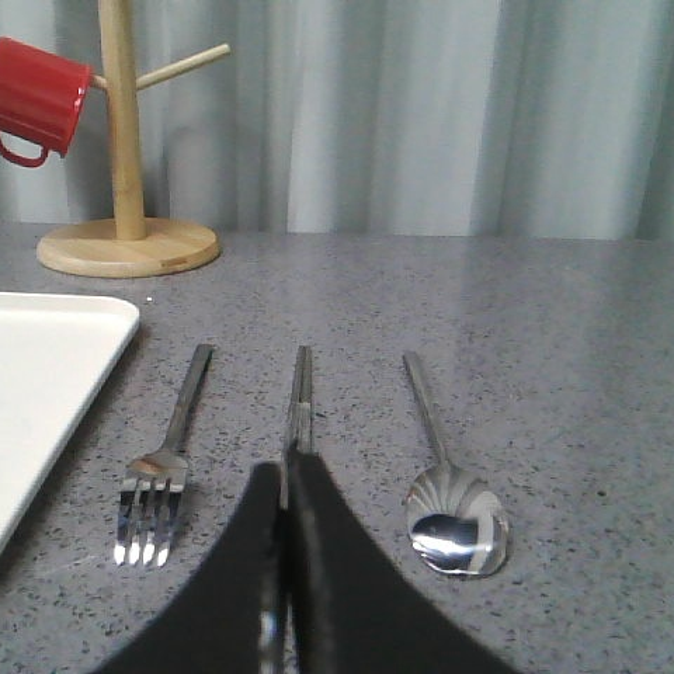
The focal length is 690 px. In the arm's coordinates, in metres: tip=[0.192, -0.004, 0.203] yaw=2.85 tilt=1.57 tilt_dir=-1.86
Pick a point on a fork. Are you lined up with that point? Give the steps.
Fork: at (150, 492)
Where the gripper would land if lowered straight down: below the picture
Offset right in the picture ≈ -0.050 m
Offset up in the picture ≈ 0.123 m
Picture right, in the arm's axes = (cos(yaw), sin(yaw)) = (cos(2.85), sin(2.85)) = (-0.958, 0.287)
Picture up, in the arm's axes = (-sin(yaw), cos(yaw)) = (-0.287, -0.958)
Move = offset right × picture right + offset up × picture up = -0.050 × (-0.958, 0.287) + 0.123 × (-0.287, -0.958) = (0.013, -0.132) m
Target = tip + move = (0.192, -0.004) + (0.013, -0.132) = (0.205, -0.136) m
Distance to move = √(0.013² + (-0.132)²) = 0.133 m
Lined up (within 0.02 m)? 0.133 ≥ 0.02, so no
